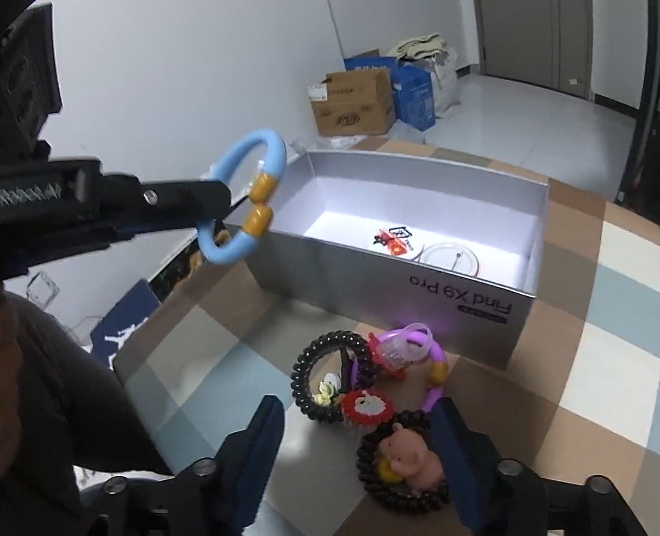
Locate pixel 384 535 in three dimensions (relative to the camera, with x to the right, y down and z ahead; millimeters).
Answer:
(22, 118, 106)

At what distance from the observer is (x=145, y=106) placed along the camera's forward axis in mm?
741

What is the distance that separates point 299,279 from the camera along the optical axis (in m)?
0.20

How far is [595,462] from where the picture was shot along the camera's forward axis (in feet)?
0.31

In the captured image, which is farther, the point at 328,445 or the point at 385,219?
the point at 385,219

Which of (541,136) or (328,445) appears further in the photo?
(541,136)

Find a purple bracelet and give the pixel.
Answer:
(416, 346)

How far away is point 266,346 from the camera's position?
20.1 centimetres

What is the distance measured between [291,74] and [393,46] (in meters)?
0.66

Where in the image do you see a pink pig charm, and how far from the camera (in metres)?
(408, 467), 0.113 metres

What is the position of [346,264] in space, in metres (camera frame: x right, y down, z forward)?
(0.008, -0.002, 0.161)

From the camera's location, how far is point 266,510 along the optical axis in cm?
12.7

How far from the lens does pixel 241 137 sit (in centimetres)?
101.7

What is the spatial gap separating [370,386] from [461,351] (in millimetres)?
54

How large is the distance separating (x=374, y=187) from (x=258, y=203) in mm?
142

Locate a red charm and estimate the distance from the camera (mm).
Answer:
(367,408), 135 mm

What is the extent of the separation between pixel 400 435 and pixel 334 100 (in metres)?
1.13

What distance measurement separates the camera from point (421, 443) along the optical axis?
0.386 feet

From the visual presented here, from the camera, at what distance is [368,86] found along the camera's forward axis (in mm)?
960

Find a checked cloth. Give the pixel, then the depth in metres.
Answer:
(613, 322), 0.144 metres

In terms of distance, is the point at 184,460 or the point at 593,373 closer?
the point at 593,373
